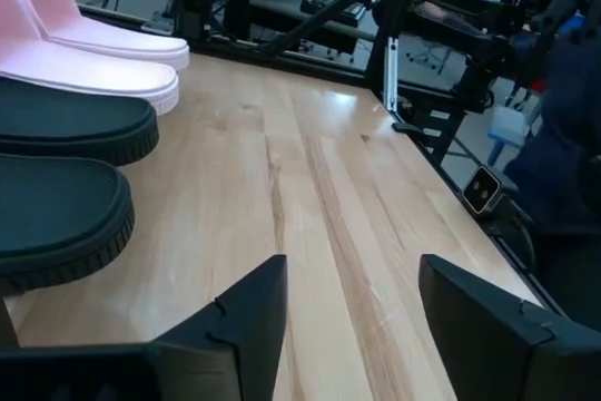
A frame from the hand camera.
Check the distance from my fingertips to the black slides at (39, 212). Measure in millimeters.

141 mm

